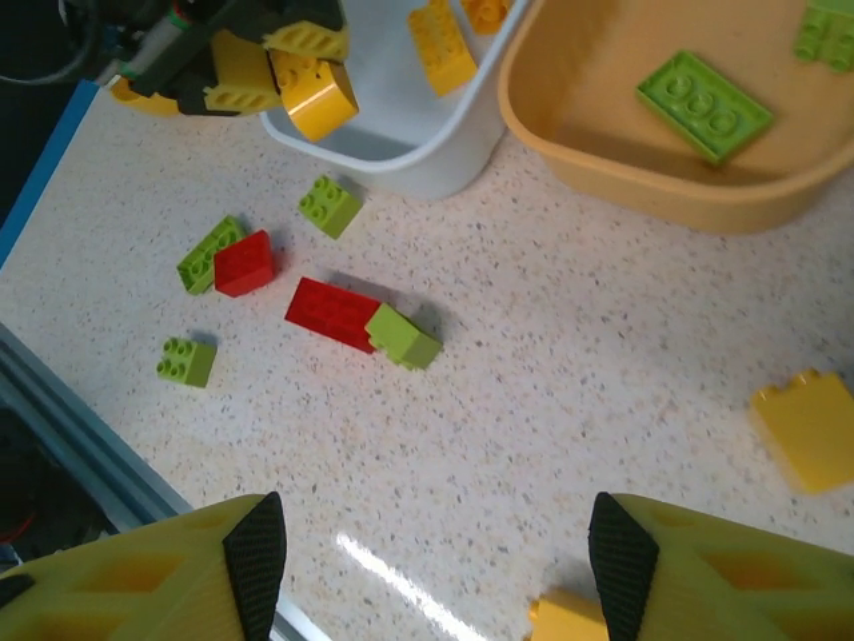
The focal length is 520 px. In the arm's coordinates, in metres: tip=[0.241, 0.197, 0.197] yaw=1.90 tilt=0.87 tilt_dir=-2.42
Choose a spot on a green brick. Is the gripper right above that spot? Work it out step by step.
Green brick: at (404, 343)
Spot straight below the gripper: (595, 507)
Offset right in the picture ≈ -0.088 m
Offset up in the picture ≈ 0.086 m
Picture right, in the arm's axes = (cos(yaw), sin(yaw)) = (cos(1.90), sin(1.90)) = (-0.323, 0.946)
Picture up, in the arm's axes = (-sin(yaw), cos(yaw)) = (-0.946, -0.323)
Move = offset right × picture right + offset up × picture up = -0.088 × (-0.323, 0.946) + 0.086 × (-0.946, -0.323) = (-0.053, -0.111) m
Goal = tip + move = (0.241, 0.197) + (-0.053, -0.111) = (0.188, 0.086) m
Distance to move = √((-0.053)² + (-0.111)²) = 0.123 m
Lined up (within 0.02 m)? 0.123 ≥ 0.02, so no
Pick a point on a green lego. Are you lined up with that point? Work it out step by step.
Green lego: at (701, 106)
Spot straight below the gripper: (595, 507)
Offset right in the picture ≈ 0.077 m
Offset up in the picture ≈ 0.198 m
Picture right, in the arm's axes = (cos(yaw), sin(yaw)) = (cos(1.90), sin(1.90)) = (-0.323, 0.946)
Picture up, in the arm's axes = (-sin(yaw), cos(yaw)) = (-0.946, -0.323)
Move = offset right × picture right + offset up × picture up = 0.077 × (-0.323, 0.946) + 0.198 × (-0.946, -0.323) = (-0.212, 0.009) m
Goal = tip + move = (0.241, 0.197) + (-0.212, 0.009) = (0.029, 0.206) m
Distance to move = √((-0.212)² + 0.009²) = 0.212 m
Lined up (within 0.02 m)? 0.212 ≥ 0.02, so no
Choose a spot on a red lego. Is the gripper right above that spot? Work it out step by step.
Red lego: at (336, 313)
Spot straight below the gripper: (595, 507)
Offset right in the picture ≈ -0.141 m
Offset up in the picture ≈ 0.116 m
Picture right, in the arm's axes = (cos(yaw), sin(yaw)) = (cos(1.90), sin(1.90)) = (-0.323, 0.946)
Picture up, in the arm's axes = (-sin(yaw), cos(yaw)) = (-0.946, -0.323)
Move = offset right × picture right + offset up × picture up = -0.141 × (-0.323, 0.946) + 0.116 × (-0.946, -0.323) = (-0.064, -0.171) m
Goal = tip + move = (0.241, 0.197) + (-0.064, -0.171) = (0.177, 0.026) m
Distance to move = √((-0.064)² + (-0.171)²) = 0.183 m
Lined up (within 0.02 m)? 0.183 ≥ 0.02, so no
